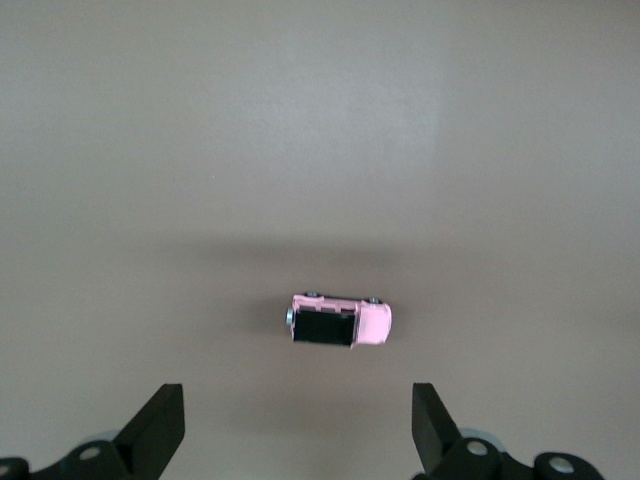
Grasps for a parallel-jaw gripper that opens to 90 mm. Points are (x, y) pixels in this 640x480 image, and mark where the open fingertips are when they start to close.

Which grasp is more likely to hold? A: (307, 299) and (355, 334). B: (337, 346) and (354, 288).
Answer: B

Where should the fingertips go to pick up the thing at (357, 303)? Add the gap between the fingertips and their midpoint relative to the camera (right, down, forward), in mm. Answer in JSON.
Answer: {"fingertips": [[323, 345], [334, 287]], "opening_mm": 79, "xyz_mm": [7, 92, 489]}

